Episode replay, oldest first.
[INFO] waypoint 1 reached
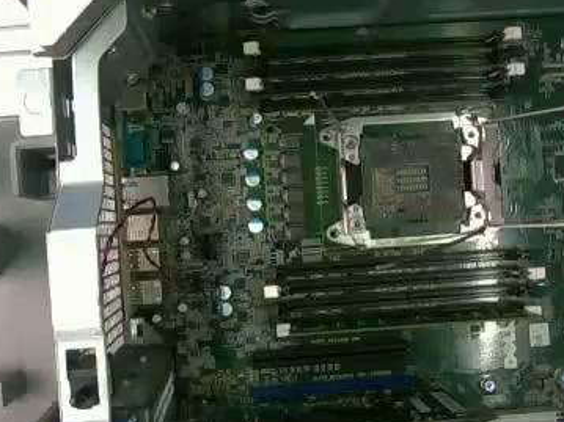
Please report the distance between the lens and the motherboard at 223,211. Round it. roughly 36 cm
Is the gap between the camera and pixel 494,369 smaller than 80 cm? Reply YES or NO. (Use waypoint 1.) YES
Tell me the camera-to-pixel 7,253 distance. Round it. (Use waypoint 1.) roughly 36 cm
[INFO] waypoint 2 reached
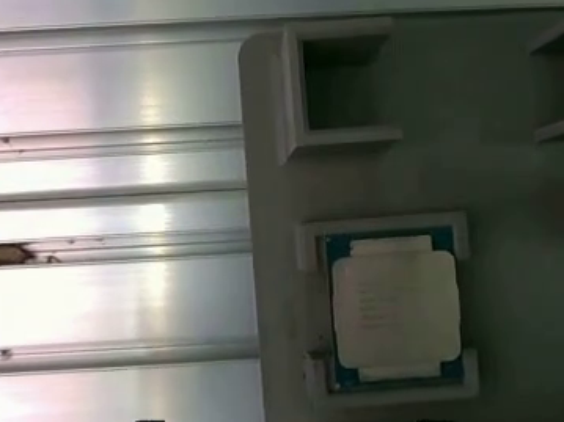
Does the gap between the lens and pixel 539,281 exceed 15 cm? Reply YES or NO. YES
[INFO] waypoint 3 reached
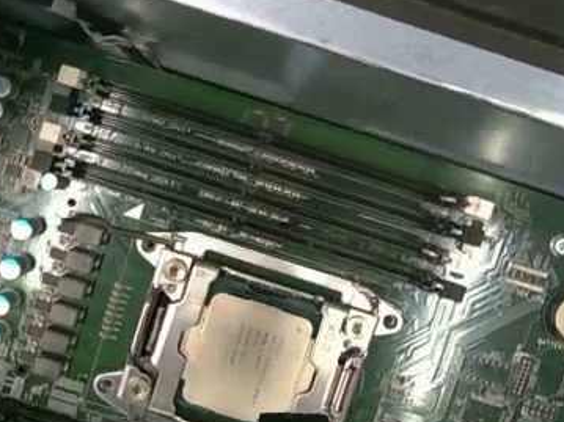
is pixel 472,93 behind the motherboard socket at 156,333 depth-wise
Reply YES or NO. NO
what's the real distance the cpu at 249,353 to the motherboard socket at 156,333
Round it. roughly 4 cm
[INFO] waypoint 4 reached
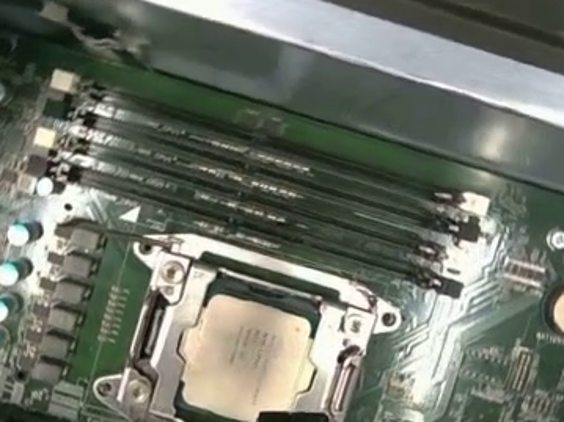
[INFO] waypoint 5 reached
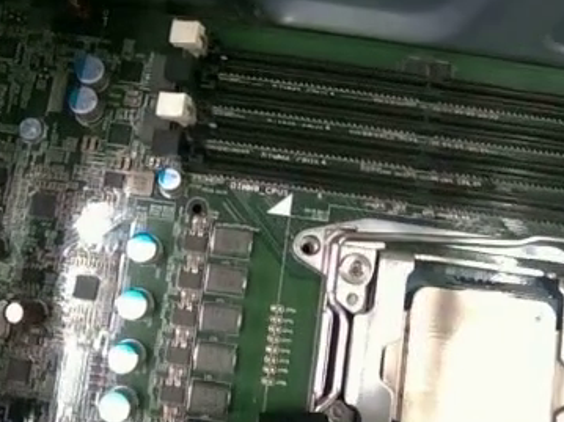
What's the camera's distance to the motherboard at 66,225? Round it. roughly 17 cm
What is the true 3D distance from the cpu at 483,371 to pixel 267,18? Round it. roughly 12 cm
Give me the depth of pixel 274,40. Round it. roughly 18 cm
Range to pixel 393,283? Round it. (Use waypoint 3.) roughly 24 cm
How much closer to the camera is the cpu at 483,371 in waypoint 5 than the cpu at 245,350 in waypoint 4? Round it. 6 cm
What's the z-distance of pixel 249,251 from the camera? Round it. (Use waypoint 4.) roughly 23 cm
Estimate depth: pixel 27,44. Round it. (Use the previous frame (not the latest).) roughly 23 cm
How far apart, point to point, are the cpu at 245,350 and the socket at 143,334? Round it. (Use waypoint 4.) roughly 4 cm
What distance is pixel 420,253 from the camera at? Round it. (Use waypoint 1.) roughly 36 cm
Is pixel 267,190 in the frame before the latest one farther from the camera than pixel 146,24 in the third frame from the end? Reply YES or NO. YES
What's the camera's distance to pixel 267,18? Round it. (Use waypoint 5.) roughly 18 cm
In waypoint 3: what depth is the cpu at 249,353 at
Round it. roughly 23 cm
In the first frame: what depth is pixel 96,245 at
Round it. roughly 20 cm
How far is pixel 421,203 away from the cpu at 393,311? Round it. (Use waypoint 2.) roughly 4 cm
